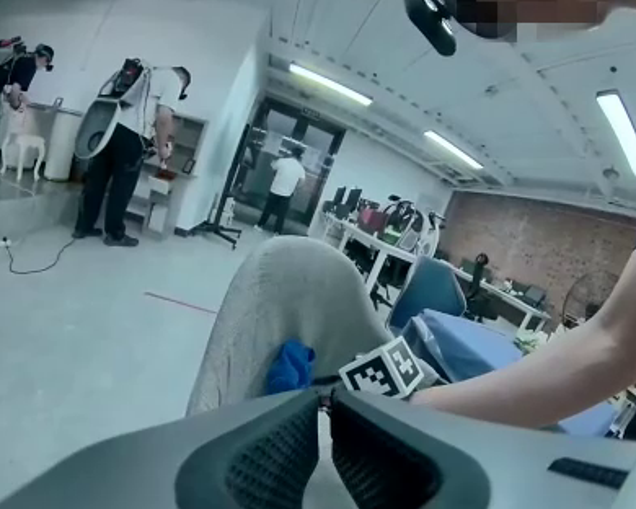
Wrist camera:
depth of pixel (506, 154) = 3.48 m.
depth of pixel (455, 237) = 5.09 m.
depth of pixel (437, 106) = 3.25 m.
